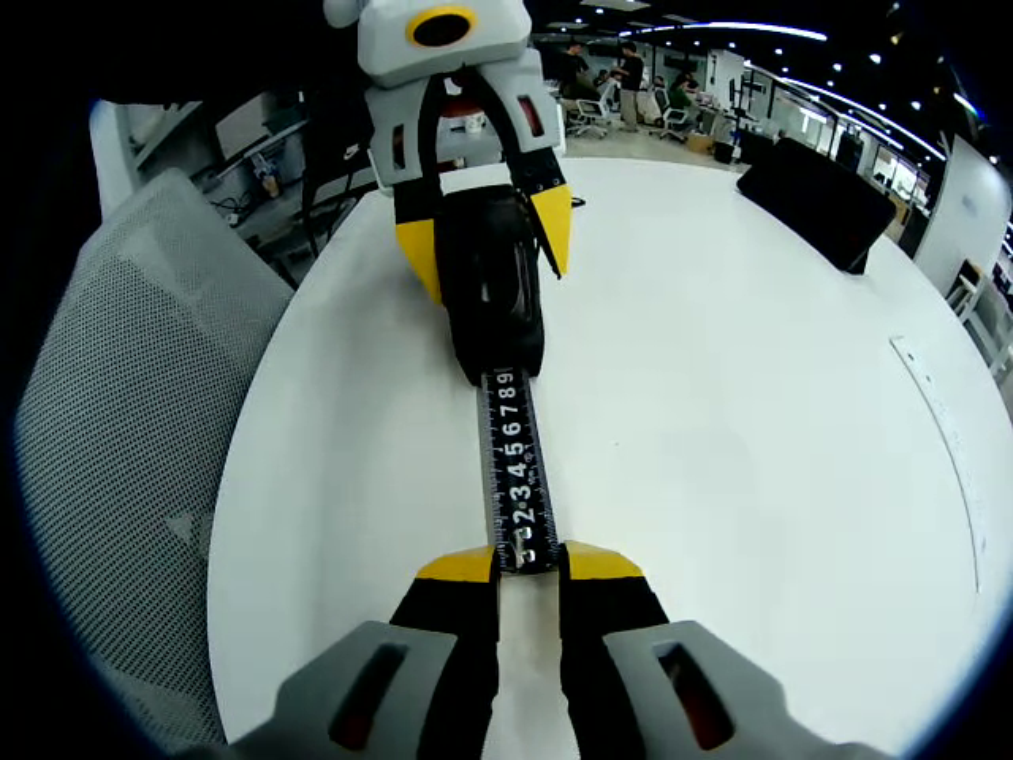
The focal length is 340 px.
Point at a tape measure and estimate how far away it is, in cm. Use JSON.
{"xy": [523, 521], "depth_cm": 12.1}
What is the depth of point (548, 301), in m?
0.21
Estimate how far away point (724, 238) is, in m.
0.27
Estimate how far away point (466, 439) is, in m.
0.16
